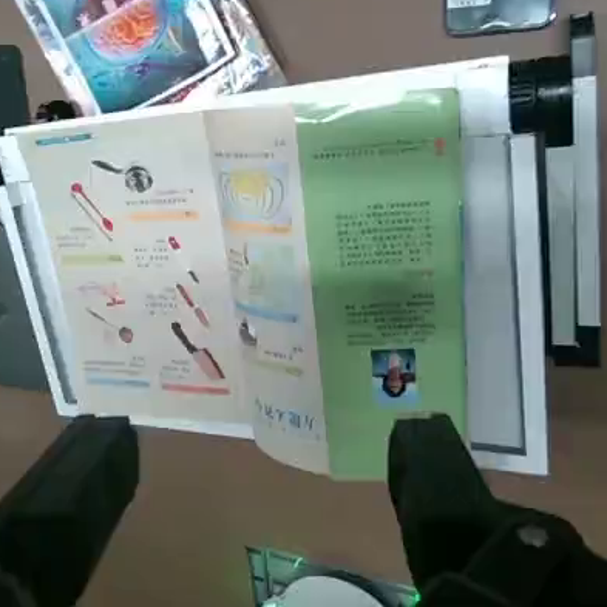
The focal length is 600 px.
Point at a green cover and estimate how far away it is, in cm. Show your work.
Location: (382, 166)
Opposite edges: (313, 289), (462, 280)
Size in the image = √((462 - 313)² + (289 - 280)²) = 149 px
Physical size ≈ 8.6 cm
Depth = focal length × physical size / size in the image = 600 × 8.6 / 149 = 34.6 cm
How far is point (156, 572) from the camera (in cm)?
75.7
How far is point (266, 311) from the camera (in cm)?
38.5
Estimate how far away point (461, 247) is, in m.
0.336
